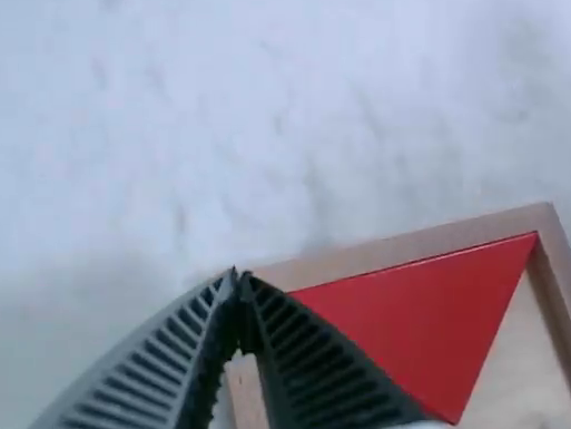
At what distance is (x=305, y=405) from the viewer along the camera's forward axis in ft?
0.285

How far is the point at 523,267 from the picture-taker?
161 millimetres

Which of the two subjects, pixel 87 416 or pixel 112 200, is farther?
pixel 112 200

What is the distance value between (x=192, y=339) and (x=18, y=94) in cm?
10.6

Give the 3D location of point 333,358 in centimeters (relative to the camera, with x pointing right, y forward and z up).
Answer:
(0.9, 9.6, -2.7)

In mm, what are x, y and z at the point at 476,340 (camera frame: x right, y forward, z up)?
(56, 151, -37)

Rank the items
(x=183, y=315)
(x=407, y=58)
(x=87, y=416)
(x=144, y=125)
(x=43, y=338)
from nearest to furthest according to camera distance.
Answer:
1. (x=87, y=416)
2. (x=183, y=315)
3. (x=43, y=338)
4. (x=144, y=125)
5. (x=407, y=58)

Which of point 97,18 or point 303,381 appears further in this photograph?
point 97,18

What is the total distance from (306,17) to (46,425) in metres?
0.152

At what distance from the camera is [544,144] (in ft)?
0.603

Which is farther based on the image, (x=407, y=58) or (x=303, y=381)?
(x=407, y=58)

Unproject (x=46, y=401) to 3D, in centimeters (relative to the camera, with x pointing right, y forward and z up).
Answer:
(-6.4, 13.5, -5.0)

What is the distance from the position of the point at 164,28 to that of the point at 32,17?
0.140 ft

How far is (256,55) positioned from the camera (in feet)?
0.566

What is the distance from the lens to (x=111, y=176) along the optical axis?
15.3 cm

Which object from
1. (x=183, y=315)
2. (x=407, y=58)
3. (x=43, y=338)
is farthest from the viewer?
(x=407, y=58)

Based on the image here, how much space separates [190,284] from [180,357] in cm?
5.5

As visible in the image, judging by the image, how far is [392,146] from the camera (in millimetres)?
173

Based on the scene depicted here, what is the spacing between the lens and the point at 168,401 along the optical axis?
0.282 ft

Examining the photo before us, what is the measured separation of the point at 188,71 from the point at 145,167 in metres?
0.037

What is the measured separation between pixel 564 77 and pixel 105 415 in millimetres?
193

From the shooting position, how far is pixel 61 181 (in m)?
0.151

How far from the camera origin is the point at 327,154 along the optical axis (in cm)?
16.8
